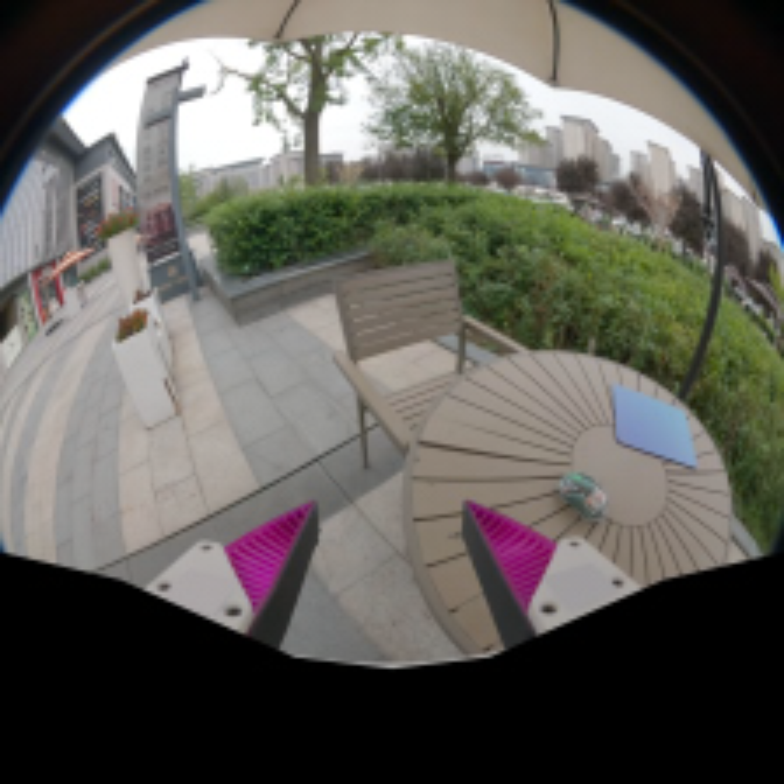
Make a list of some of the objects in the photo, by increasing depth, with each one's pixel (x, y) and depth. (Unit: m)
- small green packet: [579, 491], 0.391 m
- brown slatted armchair: [379, 309], 1.031 m
- white planter: [145, 372], 1.428 m
- white planter: [152, 306], 1.932 m
- green hedge: [274, 229], 2.555 m

